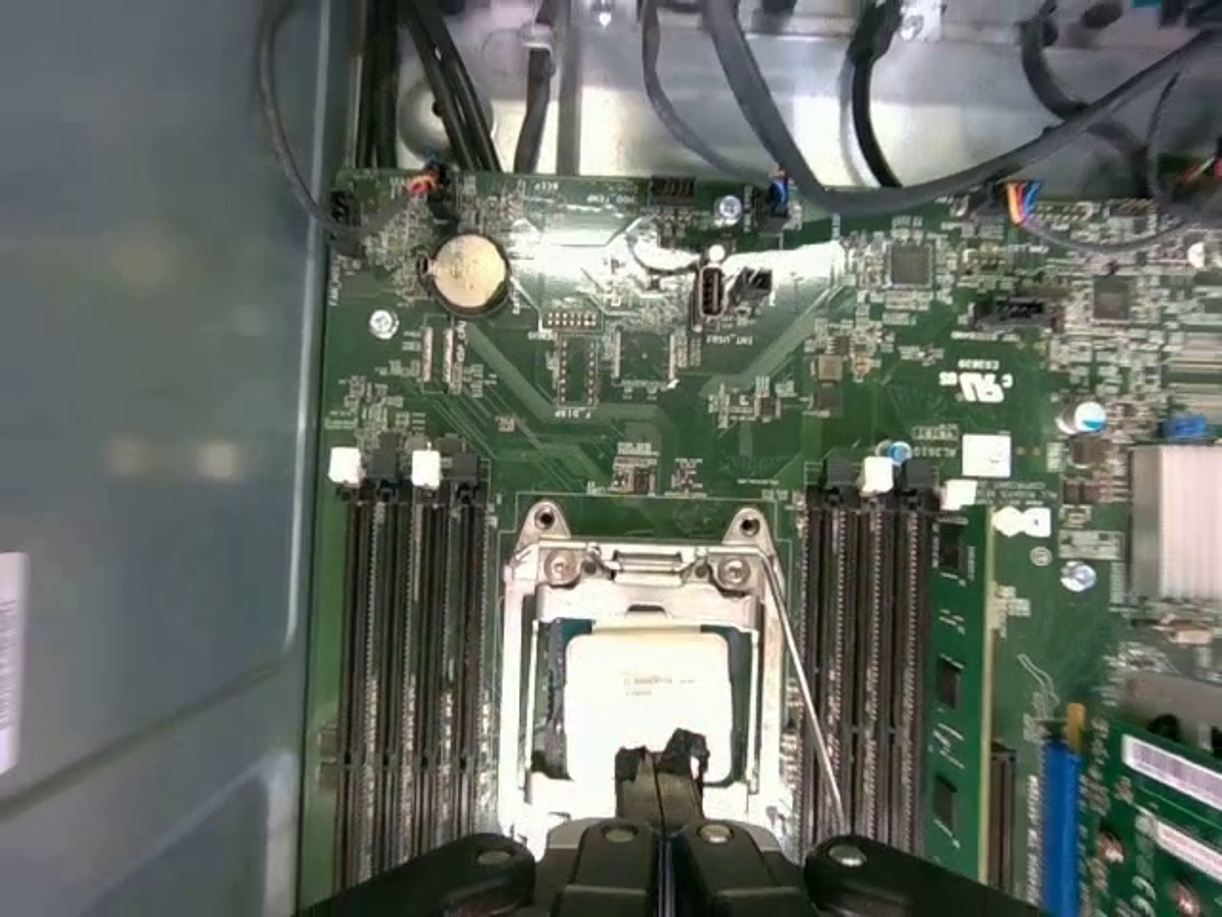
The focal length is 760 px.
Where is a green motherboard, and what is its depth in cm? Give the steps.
Location: (663, 415)
Opposite edges: (315, 537), (1128, 554)
Apparent size = √((1128 - 315)² + (554 - 537)²) = 813 px
Physical size ≈ 22.7 cm
Depth = focal length · physical size / apparent size = 760 · 22.7 / 813 = 21.2 cm
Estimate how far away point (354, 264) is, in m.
0.211
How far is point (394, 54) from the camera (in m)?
0.229
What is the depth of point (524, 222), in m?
0.212
